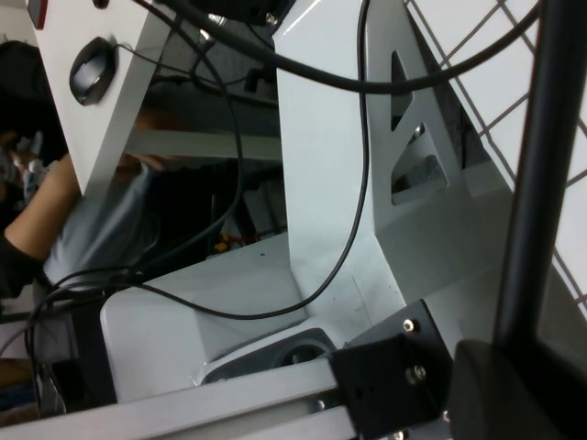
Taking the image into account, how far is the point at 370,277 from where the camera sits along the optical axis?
0.442 m

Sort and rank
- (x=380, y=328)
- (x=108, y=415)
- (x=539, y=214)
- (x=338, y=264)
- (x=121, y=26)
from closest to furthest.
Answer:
1. (x=539, y=214)
2. (x=108, y=415)
3. (x=380, y=328)
4. (x=338, y=264)
5. (x=121, y=26)

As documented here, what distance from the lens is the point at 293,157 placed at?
1.607ft

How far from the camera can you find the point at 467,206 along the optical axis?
484 millimetres

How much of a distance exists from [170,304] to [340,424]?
0.276m

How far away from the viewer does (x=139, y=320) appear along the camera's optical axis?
1.590 ft

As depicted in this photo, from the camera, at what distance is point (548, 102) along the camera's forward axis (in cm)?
9.2

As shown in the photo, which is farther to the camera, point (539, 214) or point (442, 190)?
point (442, 190)

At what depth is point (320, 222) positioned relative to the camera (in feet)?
1.568

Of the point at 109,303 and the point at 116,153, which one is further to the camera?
the point at 116,153

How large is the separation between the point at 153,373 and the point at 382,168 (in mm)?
252

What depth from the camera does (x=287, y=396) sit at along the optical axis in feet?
0.805

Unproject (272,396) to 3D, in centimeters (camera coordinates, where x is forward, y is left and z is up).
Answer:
(24.2, 0.8, -7.1)

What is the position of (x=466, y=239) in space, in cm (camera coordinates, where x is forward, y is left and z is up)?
(47.0, -14.7, -0.6)

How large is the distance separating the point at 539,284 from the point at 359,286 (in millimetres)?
355

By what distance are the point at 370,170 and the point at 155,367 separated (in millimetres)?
242

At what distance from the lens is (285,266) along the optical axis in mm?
537

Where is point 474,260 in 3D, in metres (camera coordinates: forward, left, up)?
(0.466, -0.152, -0.024)

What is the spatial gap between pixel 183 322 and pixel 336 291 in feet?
0.448

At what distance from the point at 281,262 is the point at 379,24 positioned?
251mm

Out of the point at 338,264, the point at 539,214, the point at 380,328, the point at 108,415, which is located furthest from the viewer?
the point at 338,264

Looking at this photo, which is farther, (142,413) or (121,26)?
(121,26)

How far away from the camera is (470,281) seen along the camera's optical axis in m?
0.350
